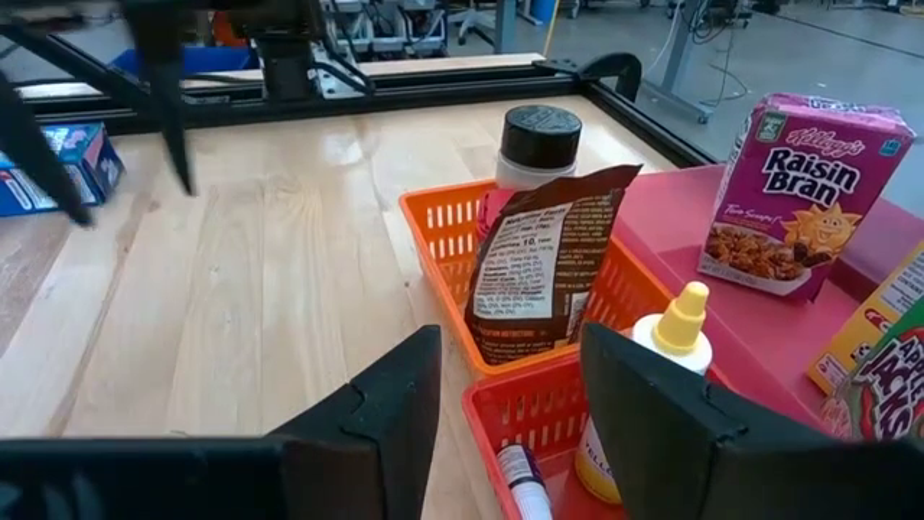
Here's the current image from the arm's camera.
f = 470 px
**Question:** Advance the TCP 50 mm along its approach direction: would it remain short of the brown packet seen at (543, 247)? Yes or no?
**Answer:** yes

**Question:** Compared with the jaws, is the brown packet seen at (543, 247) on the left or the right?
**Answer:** right

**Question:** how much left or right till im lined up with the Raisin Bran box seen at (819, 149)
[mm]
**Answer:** right 189 mm

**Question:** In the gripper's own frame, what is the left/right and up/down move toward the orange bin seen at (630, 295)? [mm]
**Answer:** right 82 mm; down 53 mm

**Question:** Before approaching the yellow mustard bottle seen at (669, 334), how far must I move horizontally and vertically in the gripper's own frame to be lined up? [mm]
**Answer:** right 58 mm; down 22 mm

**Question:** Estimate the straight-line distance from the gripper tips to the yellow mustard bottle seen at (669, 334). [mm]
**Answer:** around 75 mm

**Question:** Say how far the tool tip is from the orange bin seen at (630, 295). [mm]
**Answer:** around 171 mm

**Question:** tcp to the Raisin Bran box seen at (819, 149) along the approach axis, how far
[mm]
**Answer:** around 170 mm

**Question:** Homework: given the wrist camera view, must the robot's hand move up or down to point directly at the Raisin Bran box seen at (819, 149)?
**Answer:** up

